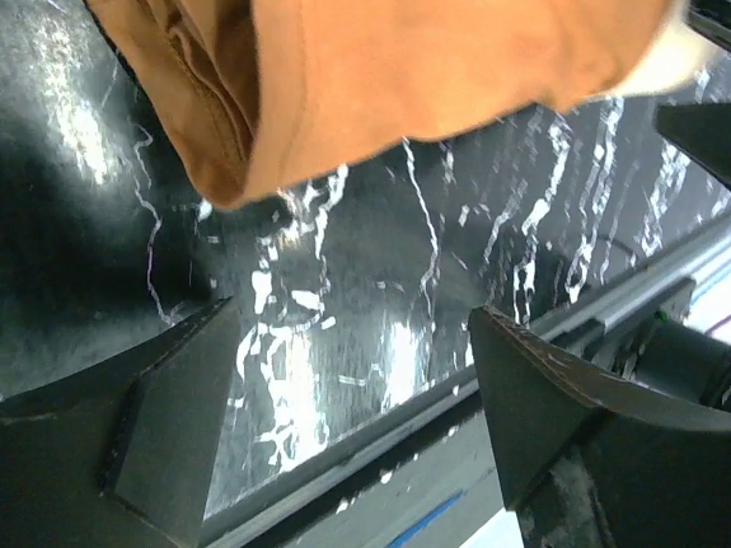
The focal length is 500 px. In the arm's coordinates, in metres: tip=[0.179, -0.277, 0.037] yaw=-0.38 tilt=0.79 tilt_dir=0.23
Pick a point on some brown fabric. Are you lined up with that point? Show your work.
Brown fabric: pixel (421, 38)
Going straight down, the gripper lands at: (300, 273)
Gap right in the picture ≈ 0.026 m
Gap up in the picture ≈ 0.075 m
Picture right, in the arm's axes = (cos(yaw), sin(yaw)) = (cos(-0.38), sin(-0.38)) = (0.929, -0.371)
Picture up, in the arm's axes = (-sin(yaw), cos(yaw)) = (0.371, 0.929)
Move = gap right × picture right + gap up × picture up = 0.026 × (0.929, -0.371) + 0.075 × (0.371, 0.929) = (0.052, 0.060) m
Target = tip + move = (0.179, -0.277) + (0.052, 0.060) = (0.231, -0.217) m
Length of the move = √(0.052² + 0.060²) = 0.079 m
Lined up (within 0.02 m)? 0.079 ≥ 0.02, so no
